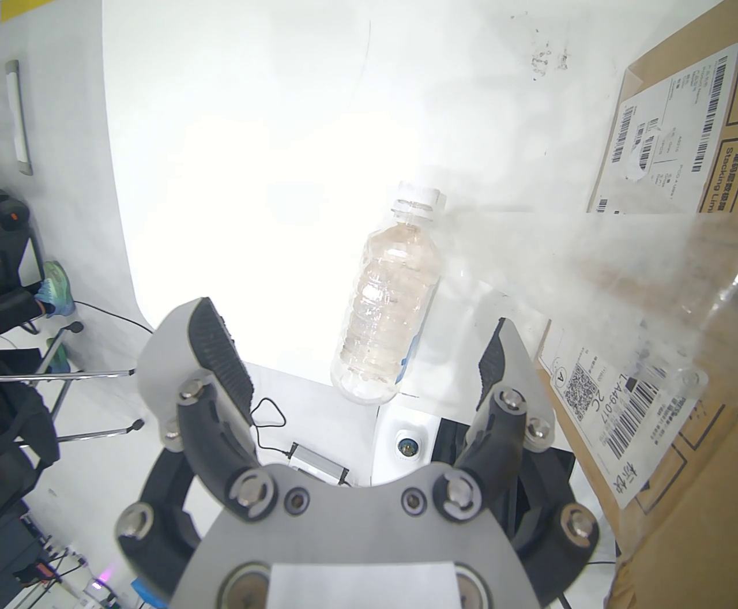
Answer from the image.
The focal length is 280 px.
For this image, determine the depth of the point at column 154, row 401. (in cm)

8.5 cm

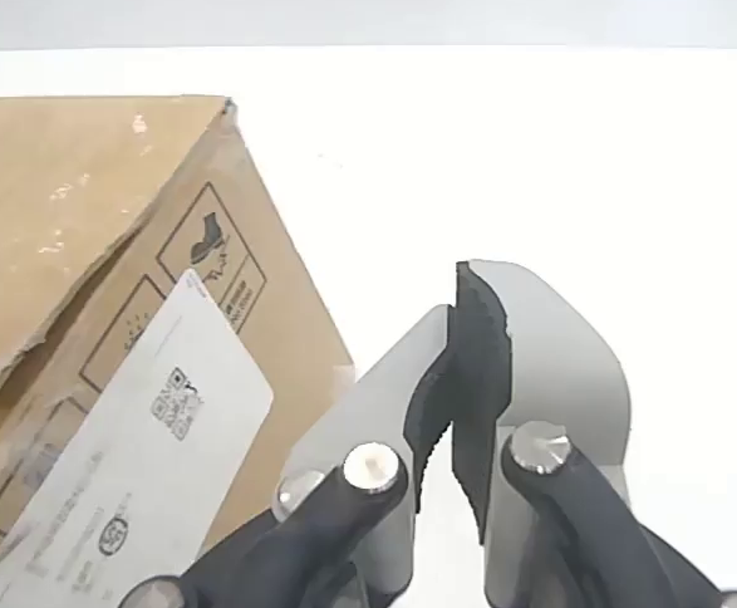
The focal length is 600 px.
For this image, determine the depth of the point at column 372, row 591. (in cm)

8.7 cm

